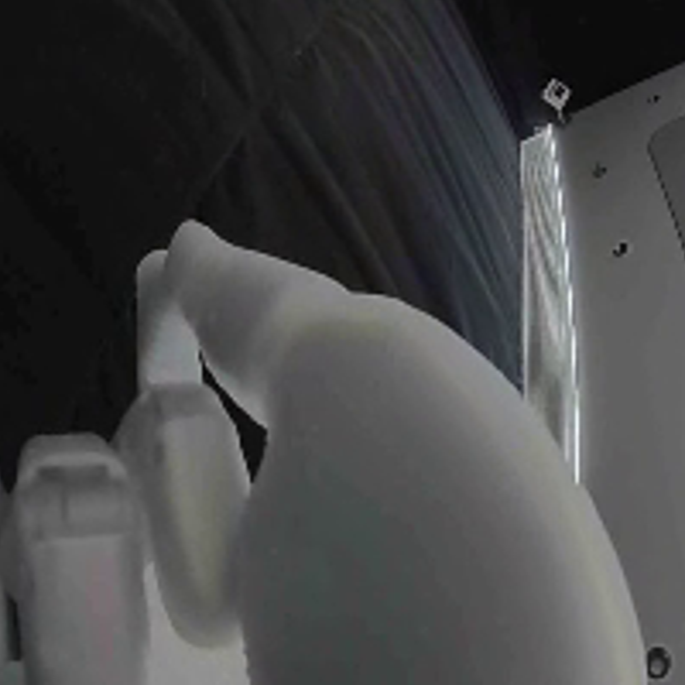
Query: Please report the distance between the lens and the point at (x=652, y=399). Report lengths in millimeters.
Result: 1500 millimeters
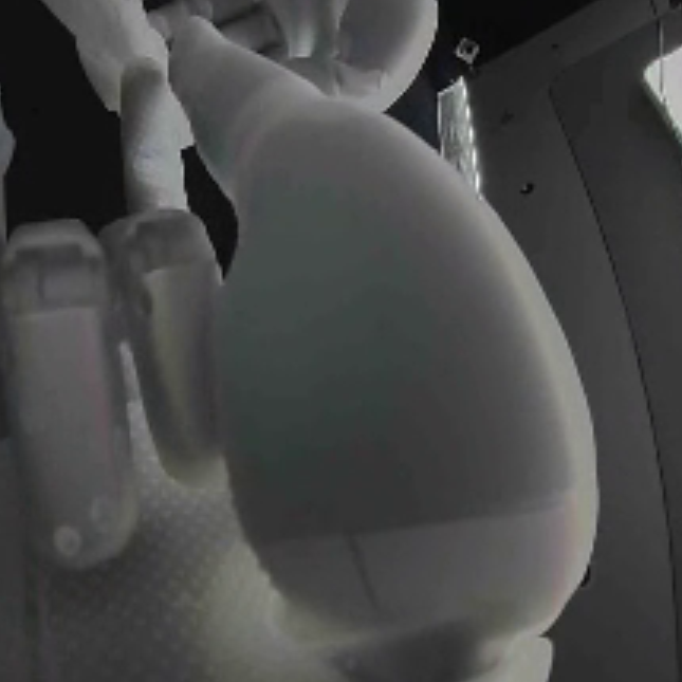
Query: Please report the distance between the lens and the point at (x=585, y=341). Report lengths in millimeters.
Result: 1572 millimeters
